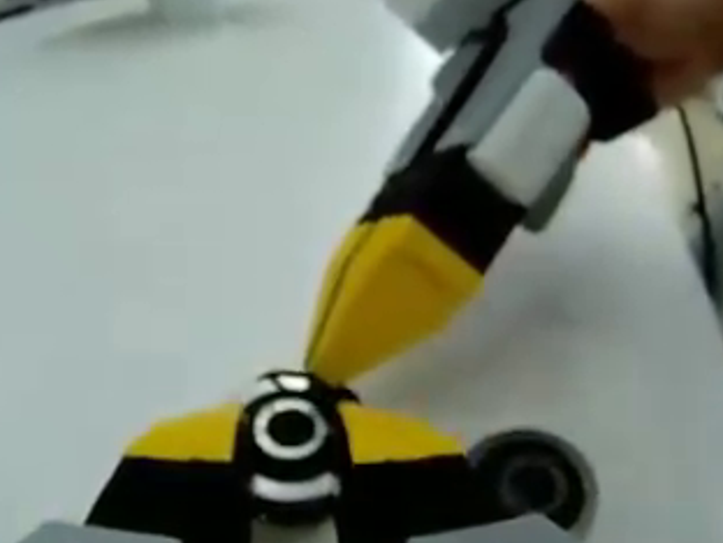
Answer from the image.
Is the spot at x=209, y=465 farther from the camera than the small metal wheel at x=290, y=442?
no
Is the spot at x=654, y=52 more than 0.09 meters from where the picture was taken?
yes
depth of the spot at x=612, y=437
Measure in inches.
about 5.9 inches
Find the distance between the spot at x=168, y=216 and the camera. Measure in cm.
about 23.4 centimeters
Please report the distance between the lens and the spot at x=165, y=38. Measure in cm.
about 56.8 centimeters
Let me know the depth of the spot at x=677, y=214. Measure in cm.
about 26.9 centimeters
